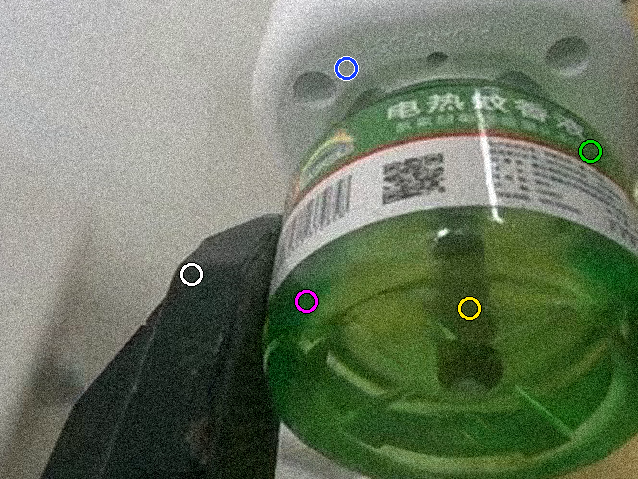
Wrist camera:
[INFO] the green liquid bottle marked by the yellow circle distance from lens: 7 centimeters.
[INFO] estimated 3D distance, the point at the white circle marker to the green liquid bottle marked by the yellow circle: 3 centimeters.
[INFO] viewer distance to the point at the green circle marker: 8 centimeters.
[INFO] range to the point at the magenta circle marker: 7 centimeters.
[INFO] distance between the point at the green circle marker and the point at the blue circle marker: 3 centimeters.
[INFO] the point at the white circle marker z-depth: 8 centimeters.
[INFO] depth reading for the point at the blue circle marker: 9 centimeters.
